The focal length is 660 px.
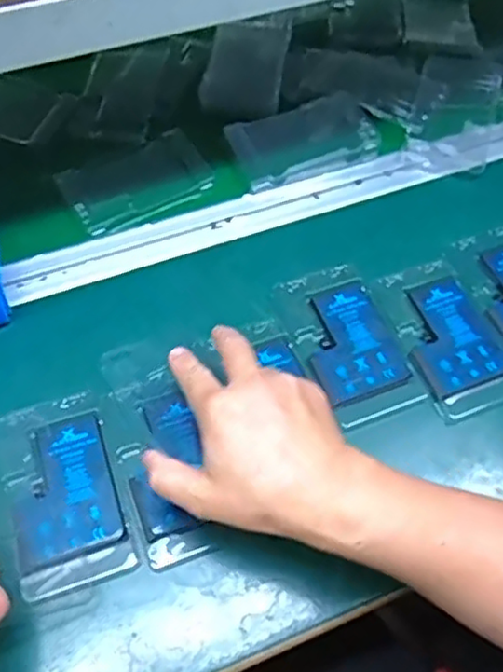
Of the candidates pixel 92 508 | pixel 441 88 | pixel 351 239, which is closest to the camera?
pixel 92 508

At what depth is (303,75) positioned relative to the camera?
66.1cm

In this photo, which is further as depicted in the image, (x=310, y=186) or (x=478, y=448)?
(x=310, y=186)

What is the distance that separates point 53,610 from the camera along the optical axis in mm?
403

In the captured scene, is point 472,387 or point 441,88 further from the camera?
point 441,88

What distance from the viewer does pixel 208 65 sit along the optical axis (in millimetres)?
635

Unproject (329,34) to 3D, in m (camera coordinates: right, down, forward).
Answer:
(0.082, -0.320, 0.696)

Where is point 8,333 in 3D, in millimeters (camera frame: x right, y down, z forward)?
(-190, -2, 514)

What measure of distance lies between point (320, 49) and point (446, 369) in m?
0.37

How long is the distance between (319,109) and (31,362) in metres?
0.34

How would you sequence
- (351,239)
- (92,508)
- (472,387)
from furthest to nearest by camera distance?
(351,239) → (472,387) → (92,508)

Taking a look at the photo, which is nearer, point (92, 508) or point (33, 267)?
point (92, 508)

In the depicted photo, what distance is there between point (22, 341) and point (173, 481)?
20.5 cm

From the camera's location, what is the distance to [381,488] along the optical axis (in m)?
0.36

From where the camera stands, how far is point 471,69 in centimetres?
64.8

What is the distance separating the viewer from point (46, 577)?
0.41m

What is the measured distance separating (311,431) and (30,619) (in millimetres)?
206

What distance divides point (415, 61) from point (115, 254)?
0.36 m

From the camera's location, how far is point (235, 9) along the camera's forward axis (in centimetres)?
44.8

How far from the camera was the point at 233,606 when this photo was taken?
0.41 metres

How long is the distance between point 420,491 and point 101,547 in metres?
0.20

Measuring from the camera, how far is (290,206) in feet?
1.92

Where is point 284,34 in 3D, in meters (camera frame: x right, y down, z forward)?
(0.034, -0.309, 0.672)
